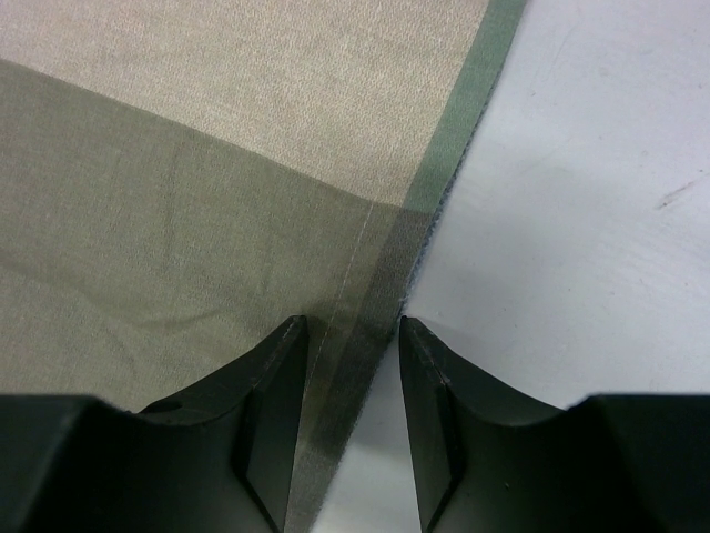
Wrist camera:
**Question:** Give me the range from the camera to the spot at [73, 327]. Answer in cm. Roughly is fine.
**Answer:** 15 cm

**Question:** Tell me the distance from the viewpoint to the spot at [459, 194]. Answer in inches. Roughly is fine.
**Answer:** 6 in

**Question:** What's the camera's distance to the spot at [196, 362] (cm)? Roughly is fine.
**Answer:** 15 cm

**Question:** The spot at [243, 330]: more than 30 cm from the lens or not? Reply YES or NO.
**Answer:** NO

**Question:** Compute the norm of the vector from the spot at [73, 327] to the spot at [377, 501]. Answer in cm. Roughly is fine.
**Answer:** 13 cm

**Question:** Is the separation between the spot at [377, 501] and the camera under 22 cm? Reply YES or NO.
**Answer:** YES

